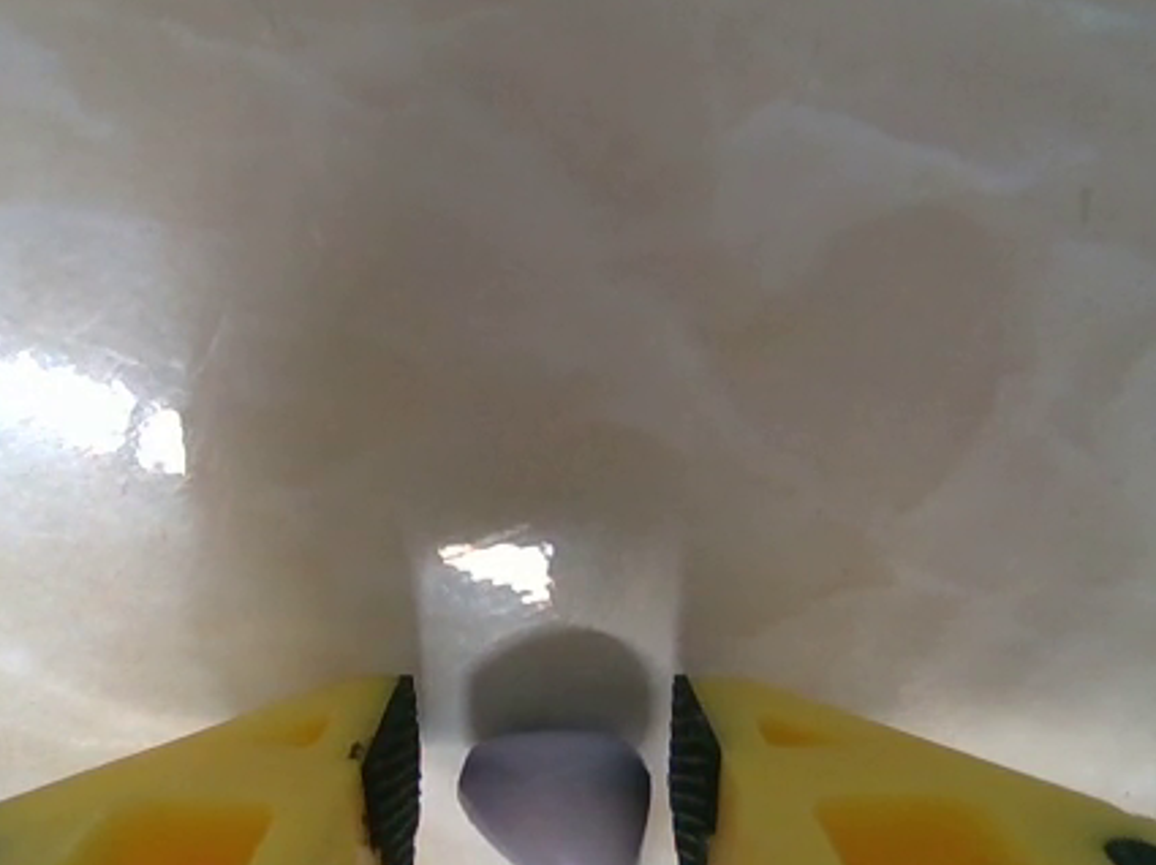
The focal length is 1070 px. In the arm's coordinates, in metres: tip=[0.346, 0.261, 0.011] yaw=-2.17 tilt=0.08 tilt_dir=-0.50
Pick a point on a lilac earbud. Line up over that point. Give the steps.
Lilac earbud: at (556, 809)
Where the gripper would land: (549, 728)
Error right in the picture ≈ 0.001 m
Error up in the picture ≈ -0.003 m
Picture right, in the arm's axes = (cos(yaw), sin(yaw)) = (cos(-2.17), sin(-2.17)) = (-0.564, -0.826)
Picture up, in the arm's axes = (-sin(yaw), cos(yaw)) = (0.826, -0.564)
Move = error right * picture right + error up * picture up = 0.001 * (-0.564, -0.826) + (-0.003) * (0.826, -0.564) = (-0.003, 0.001) m
Target = tip + move = (0.346, 0.261) + (-0.003, 0.001) = (0.343, 0.262) m
Length of the move = sqrt((-0.003)^2 + 0.001^2) = 0.003 m
Lined up before the move (within 0.02 m)? 0.003 < 0.02, so yes
